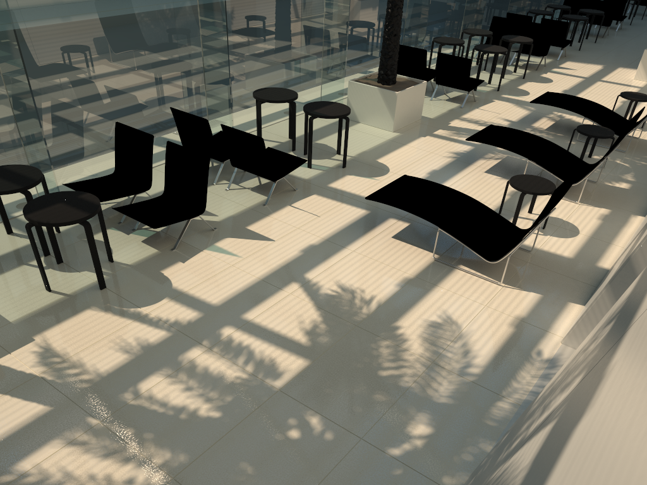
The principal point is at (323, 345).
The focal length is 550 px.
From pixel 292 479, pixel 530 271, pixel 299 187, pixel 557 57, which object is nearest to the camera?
pixel 292 479

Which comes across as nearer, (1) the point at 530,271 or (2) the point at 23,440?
(2) the point at 23,440

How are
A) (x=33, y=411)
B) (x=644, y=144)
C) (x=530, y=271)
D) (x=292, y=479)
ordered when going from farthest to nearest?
1. (x=644, y=144)
2. (x=530, y=271)
3. (x=33, y=411)
4. (x=292, y=479)

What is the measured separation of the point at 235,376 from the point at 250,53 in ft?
19.9

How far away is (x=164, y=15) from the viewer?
7.03 m

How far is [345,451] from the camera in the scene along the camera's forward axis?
4.09 meters

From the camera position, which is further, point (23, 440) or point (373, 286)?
point (373, 286)

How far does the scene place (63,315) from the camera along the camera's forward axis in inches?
204

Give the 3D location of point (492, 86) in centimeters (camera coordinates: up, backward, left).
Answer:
(565, -1204, -370)

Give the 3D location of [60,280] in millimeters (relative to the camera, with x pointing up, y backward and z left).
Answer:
(662, -5618, 2677)

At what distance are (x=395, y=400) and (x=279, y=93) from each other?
19.1 feet

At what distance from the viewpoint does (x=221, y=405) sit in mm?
4383

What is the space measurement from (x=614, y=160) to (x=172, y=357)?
26.2ft

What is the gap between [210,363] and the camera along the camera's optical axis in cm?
476

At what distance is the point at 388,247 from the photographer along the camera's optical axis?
21.1 feet

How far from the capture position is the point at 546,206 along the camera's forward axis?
5194 mm

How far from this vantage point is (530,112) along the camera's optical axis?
35.3ft

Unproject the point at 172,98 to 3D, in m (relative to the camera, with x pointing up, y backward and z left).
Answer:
(3.43, -7.65, 2.09)

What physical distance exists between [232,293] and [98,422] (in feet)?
6.36

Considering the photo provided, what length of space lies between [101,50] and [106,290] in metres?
3.19

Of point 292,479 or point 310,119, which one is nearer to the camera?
point 292,479

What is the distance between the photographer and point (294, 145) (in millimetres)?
8577

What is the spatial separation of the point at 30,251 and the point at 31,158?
3.86 ft
